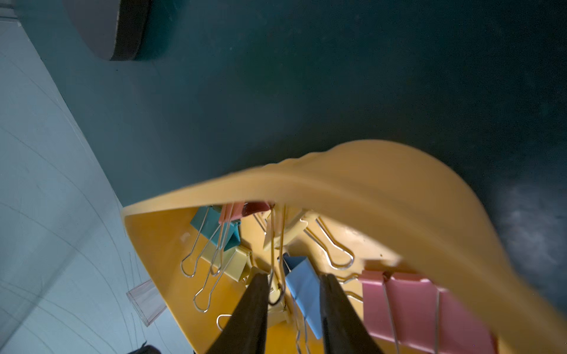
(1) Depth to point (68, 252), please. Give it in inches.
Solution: 18 inches
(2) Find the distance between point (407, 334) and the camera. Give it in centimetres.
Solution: 9 centimetres
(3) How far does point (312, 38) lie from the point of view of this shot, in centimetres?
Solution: 9 centimetres
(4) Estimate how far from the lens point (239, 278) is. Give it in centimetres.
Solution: 18 centimetres
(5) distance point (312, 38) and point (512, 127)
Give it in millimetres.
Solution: 80 millimetres
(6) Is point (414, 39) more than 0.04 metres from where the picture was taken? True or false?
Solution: true
